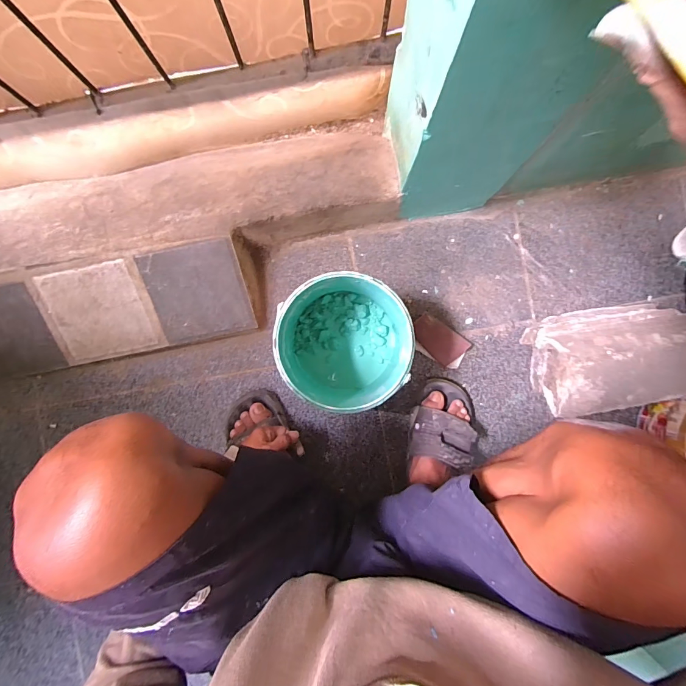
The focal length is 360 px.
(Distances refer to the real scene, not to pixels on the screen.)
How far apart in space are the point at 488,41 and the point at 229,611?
500mm

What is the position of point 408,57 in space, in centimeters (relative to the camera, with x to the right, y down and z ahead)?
(7.0, -30.6, 38.4)

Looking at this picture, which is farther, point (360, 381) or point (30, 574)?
point (360, 381)

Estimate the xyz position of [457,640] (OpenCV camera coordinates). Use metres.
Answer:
(0.083, 0.216, 0.260)

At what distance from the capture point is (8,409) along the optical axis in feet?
2.214

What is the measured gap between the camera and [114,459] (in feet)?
0.704

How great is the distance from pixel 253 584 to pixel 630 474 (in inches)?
12.19

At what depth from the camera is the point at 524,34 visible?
0.269 m

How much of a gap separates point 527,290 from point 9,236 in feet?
2.823

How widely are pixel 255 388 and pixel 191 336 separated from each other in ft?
0.476

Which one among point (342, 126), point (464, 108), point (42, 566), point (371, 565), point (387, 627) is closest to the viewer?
point (42, 566)

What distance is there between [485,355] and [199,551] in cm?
55.4

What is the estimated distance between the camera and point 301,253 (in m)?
0.651

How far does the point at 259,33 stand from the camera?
48.6 centimetres

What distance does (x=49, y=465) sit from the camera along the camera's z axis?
0.221 m

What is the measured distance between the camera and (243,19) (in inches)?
18.09

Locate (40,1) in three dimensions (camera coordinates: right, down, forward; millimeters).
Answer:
(-332, -375, 394)

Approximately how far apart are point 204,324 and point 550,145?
1.898 ft

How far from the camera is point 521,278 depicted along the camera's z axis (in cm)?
65.1

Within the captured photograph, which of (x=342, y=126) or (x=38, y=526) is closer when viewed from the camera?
(x=38, y=526)

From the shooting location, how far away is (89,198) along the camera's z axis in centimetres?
56.4

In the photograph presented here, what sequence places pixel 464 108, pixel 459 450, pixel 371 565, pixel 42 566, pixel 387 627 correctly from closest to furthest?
pixel 42 566
pixel 387 627
pixel 464 108
pixel 371 565
pixel 459 450
